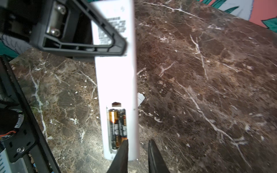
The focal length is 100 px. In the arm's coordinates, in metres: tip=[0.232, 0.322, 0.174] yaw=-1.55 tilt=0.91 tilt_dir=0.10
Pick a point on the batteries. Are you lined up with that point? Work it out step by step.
Batteries: at (117, 127)
Going straight down, the gripper lands at: (139, 143)
Offset right in the image ≈ -0.025 m
Offset up in the image ≈ 0.017 m
Image right, in the arm's axes = (cos(yaw), sin(yaw)) = (cos(-1.55), sin(-1.55)) = (0.021, -1.000)
Image up, in the arm's axes = (-sin(yaw), cos(yaw)) = (1.000, 0.021)
Move = offset right × image right + offset up × image up = -0.025 × (0.021, -1.000) + 0.017 × (1.000, 0.021) = (0.016, 0.025) m
New position = tip + move = (0.232, 0.322) + (0.016, 0.025) = (0.248, 0.347) m
Length of the move = √(0.016² + 0.025²) = 0.030 m
Lined up (within 0.02 m)? 0.030 ≥ 0.02, so no
